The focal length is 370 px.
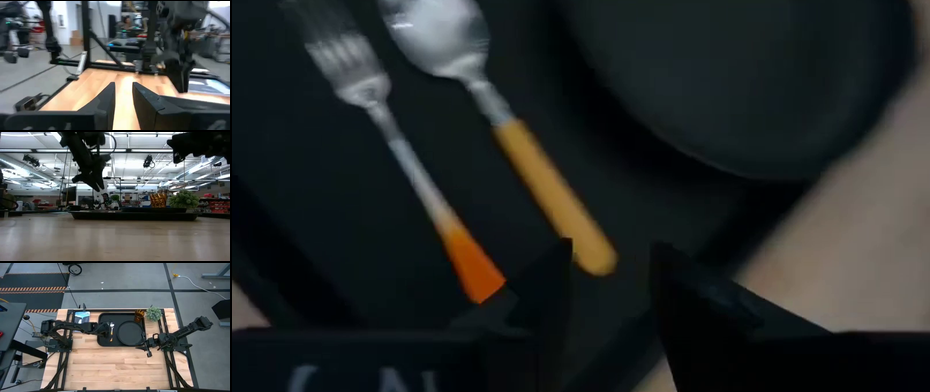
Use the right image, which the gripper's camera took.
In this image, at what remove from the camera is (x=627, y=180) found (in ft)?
0.691

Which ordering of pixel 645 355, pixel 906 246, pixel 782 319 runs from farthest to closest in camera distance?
pixel 906 246 > pixel 645 355 > pixel 782 319

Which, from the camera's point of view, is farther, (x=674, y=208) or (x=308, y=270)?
(x=674, y=208)

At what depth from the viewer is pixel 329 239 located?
16.6cm

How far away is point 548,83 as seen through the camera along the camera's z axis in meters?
0.204

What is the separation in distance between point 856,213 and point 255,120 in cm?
35.3

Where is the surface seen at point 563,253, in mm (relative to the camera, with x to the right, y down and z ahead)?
(-4, 15, 98)

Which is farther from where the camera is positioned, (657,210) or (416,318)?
(657,210)

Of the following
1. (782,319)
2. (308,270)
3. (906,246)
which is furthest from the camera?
(906,246)

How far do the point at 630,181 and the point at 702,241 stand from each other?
0.056 meters

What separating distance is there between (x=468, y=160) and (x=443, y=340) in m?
0.161

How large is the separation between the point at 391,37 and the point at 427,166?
0.220 feet

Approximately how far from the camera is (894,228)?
0.875ft

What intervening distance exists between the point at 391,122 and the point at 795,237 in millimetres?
247

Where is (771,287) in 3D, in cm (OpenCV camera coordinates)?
(11.9, 5.7, 23.1)

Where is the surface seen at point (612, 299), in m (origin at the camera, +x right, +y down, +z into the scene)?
(0.017, 0.056, 0.199)

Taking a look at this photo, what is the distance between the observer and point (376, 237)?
0.172 m

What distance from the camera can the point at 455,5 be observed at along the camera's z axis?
0.193 meters

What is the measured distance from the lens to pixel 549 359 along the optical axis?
0.226 feet

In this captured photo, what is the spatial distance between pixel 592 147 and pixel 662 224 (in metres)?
0.059

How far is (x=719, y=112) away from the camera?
0.766ft

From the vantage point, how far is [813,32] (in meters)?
0.271

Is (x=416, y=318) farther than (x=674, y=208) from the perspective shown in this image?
No
